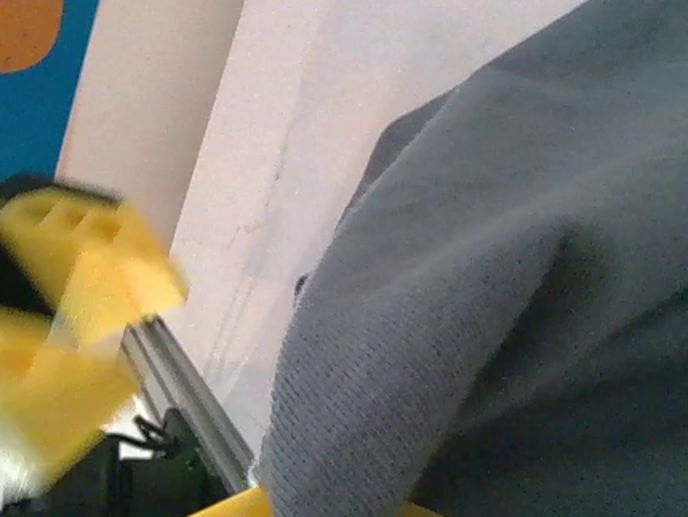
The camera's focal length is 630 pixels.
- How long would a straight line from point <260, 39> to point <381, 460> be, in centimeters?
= 58.7
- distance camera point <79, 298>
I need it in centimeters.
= 20.9
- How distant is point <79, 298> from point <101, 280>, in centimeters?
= 1.6
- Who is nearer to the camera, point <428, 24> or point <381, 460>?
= point <381, 460>
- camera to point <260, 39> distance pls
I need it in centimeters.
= 60.1
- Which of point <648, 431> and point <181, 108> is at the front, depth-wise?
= point <648, 431>
